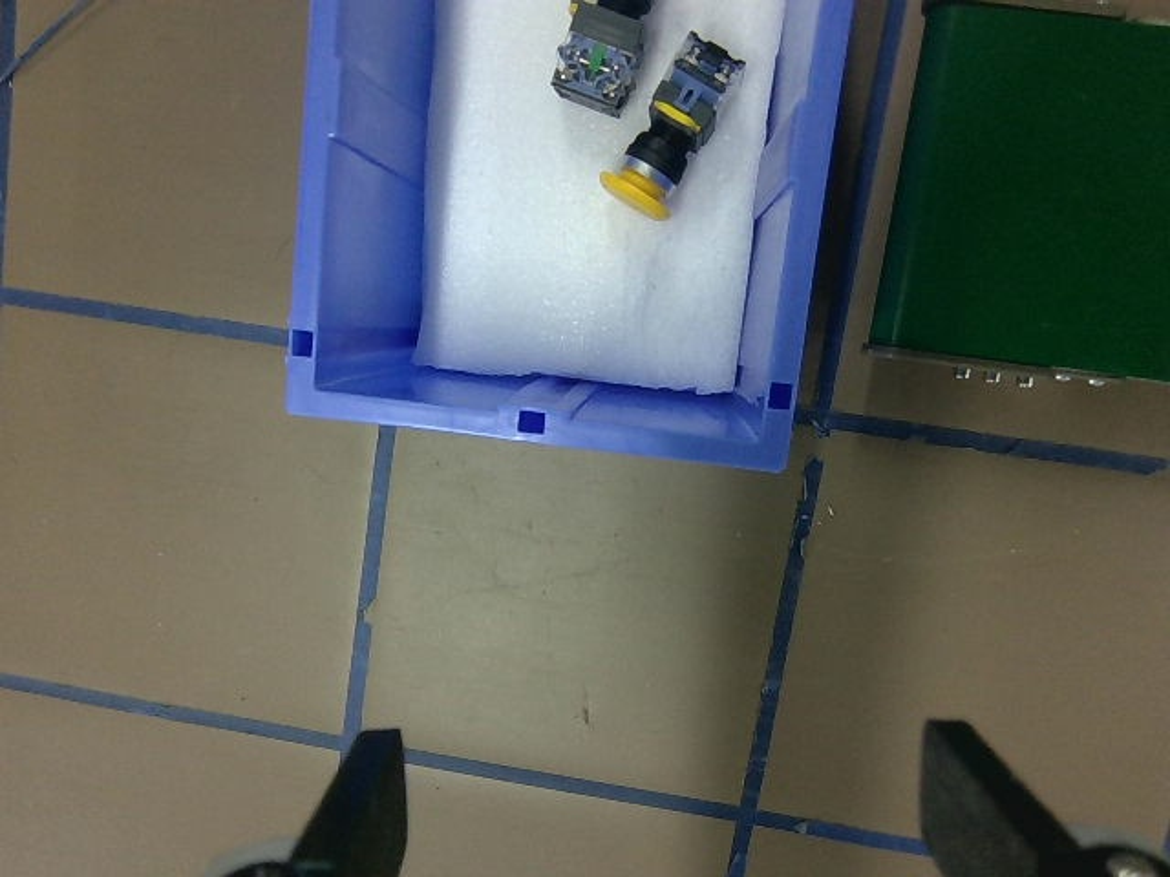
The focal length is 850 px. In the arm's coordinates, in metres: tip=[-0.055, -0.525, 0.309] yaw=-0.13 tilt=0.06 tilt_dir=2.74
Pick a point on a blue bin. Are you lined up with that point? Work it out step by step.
Blue bin: pixel (529, 417)
Spot straight below the gripper: (650, 490)
Gap right in the image ≈ -0.048 m
Gap up in the image ≈ 0.050 m
Image right, in the arm's axes = (cos(yaw), sin(yaw)) = (cos(-0.13), sin(-0.13)) = (0.992, -0.130)
Image up, in the arm's axes = (-sin(yaw), cos(yaw)) = (0.130, 0.992)
Move = gap right · image right + gap up · image up = -0.048 · (0.992, -0.130) + 0.050 · (0.130, 0.992) = (-0.041, 0.056) m
Target = tip + move = (-0.055, -0.525) + (-0.041, 0.056) = (-0.096, -0.469) m
Distance to move = √((-0.041)² + 0.056²) = 0.069 m
Lined up (within 0.02 m)? 0.069 ≥ 0.02, so no
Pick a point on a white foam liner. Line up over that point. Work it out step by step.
White foam liner: pixel (587, 291)
Spot straight below the gripper: (650, 490)
Gap right in the image ≈ -0.031 m
Gap up in the image ≈ 0.107 m
Image right, in the arm's axes = (cos(yaw), sin(yaw)) = (cos(-0.13), sin(-0.13)) = (0.992, -0.130)
Image up, in the arm's axes = (-sin(yaw), cos(yaw)) = (0.130, 0.992)
Move = gap right · image right + gap up · image up = -0.031 · (0.992, -0.130) + 0.107 · (0.130, 0.992) = (-0.017, 0.110) m
Target = tip + move = (-0.055, -0.525) + (-0.017, 0.110) = (-0.072, -0.415) m
Distance to move = √((-0.017)² + 0.110²) = 0.111 m
Already lined up (within 0.02 m)? 0.111 ≥ 0.02, so no
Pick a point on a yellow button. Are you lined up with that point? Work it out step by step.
Yellow button: pixel (675, 116)
Spot straight below the gripper: (650, 490)
Gap right in the image ≈ 0.013 m
Gap up in the image ≈ 0.181 m
Image right, in the arm's axes = (cos(yaw), sin(yaw)) = (cos(-0.13), sin(-0.13)) = (0.992, -0.130)
Image up, in the arm's axes = (-sin(yaw), cos(yaw)) = (0.130, 0.992)
Move = gap right · image right + gap up · image up = 0.013 · (0.992, -0.130) + 0.181 · (0.130, 0.992) = (0.036, 0.178) m
Target = tip + move = (-0.055, -0.525) + (0.036, 0.178) = (-0.019, -0.347) m
Distance to move = √(0.036² + 0.178²) = 0.182 m
Lined up (within 0.02 m)? 0.182 ≥ 0.02, so no
